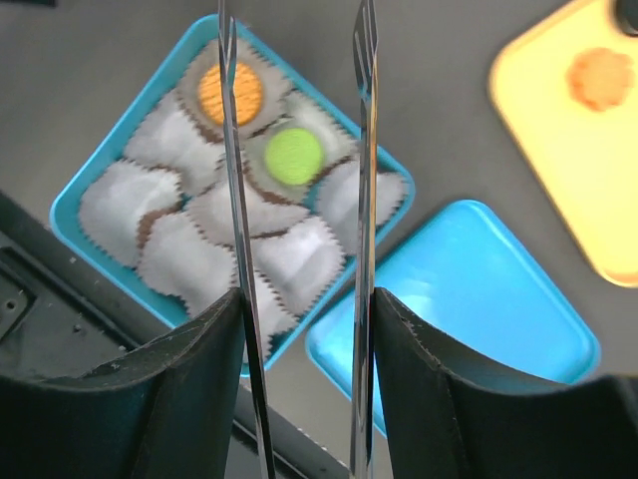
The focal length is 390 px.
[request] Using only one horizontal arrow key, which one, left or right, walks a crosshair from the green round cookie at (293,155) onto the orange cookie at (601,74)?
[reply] Right.
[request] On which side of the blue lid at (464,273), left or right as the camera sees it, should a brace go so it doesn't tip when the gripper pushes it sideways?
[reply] Right.
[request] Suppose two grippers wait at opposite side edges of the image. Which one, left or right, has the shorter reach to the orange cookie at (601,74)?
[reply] Right.
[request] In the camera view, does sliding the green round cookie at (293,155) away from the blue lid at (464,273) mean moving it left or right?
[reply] Left.
